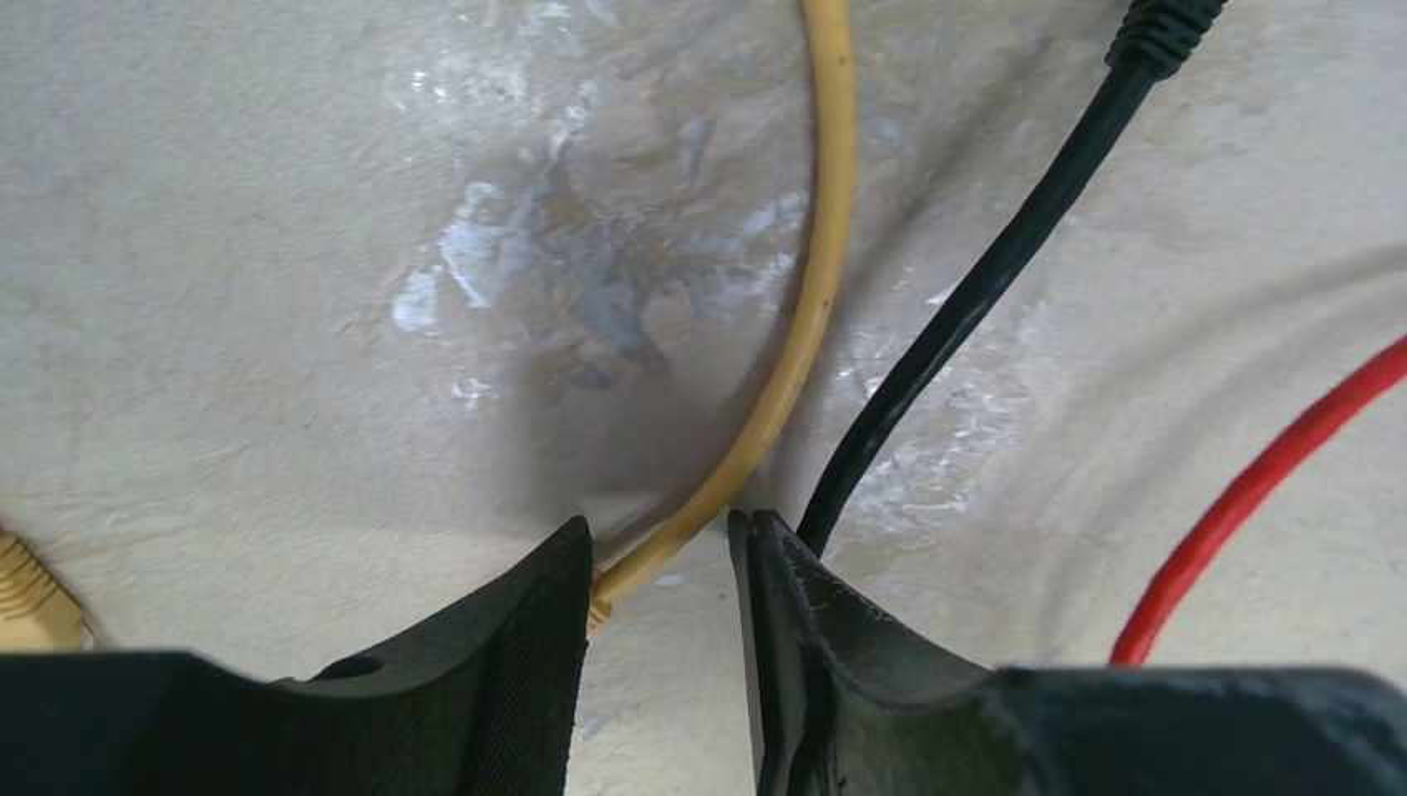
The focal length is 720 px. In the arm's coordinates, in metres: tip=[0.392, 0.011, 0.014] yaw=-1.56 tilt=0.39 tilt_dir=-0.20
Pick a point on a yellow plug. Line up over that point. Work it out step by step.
Yellow plug: pixel (42, 617)
Where the gripper would land: (676, 521)
Gap right in the image ≈ -0.129 m
Gap up in the image ≈ -0.016 m
Image right, in the arm's axes = (cos(yaw), sin(yaw)) = (cos(-1.56), sin(-1.56)) = (0.011, -1.000)
Image up, in the arm's axes = (-sin(yaw), cos(yaw)) = (1.000, 0.011)
Move = gap right × image right + gap up × image up = -0.129 × (0.011, -1.000) + (-0.016) × (1.000, 0.011) = (-0.017, 0.129) m
New position = tip + move = (0.392, 0.011) + (-0.017, 0.129) = (0.375, 0.140) m
Distance to move = √((-0.017)² + 0.129²) = 0.130 m
Lined up already (within 0.02 m)? 0.130 ≥ 0.02, so no
